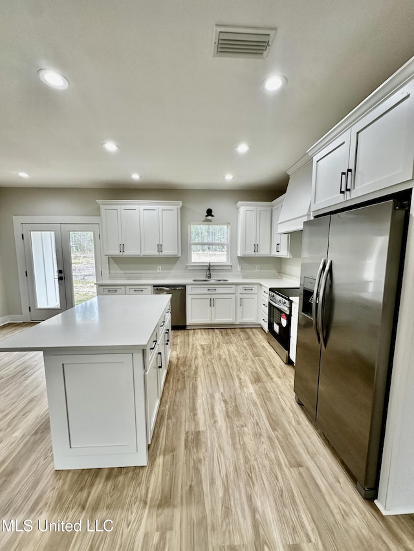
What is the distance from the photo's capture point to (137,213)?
4.15 meters

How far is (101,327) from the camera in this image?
5.33 ft

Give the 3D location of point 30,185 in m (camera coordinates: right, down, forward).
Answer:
(-3.43, -1.75, 4.19)

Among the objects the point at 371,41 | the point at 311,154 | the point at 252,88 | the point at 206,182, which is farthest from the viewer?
the point at 206,182

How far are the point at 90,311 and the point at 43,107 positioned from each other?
1842 mm

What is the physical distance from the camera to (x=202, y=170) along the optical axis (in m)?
3.44

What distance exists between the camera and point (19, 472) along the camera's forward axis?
1.47 metres

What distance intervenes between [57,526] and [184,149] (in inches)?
132

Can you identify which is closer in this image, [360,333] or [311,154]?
[360,333]

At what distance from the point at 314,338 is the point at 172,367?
1.82 meters

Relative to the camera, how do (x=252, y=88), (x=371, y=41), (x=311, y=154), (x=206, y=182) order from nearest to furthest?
(x=371, y=41)
(x=252, y=88)
(x=311, y=154)
(x=206, y=182)

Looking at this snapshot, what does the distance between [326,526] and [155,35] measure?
9.56 ft

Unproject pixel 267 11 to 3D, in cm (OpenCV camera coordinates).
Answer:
(31, -136, 111)

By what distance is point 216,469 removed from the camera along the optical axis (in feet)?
4.88

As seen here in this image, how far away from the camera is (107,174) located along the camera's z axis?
3594 mm

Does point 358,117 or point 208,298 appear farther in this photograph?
point 208,298

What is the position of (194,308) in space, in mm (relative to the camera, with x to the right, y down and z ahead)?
(-241, 629, 4129)

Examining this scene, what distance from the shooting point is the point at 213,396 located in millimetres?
2256

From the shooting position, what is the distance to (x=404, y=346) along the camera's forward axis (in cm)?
113

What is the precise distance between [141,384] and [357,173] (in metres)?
1.95

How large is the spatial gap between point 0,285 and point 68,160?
3204 mm

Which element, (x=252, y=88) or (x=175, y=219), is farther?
(x=175, y=219)

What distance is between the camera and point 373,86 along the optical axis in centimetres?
162
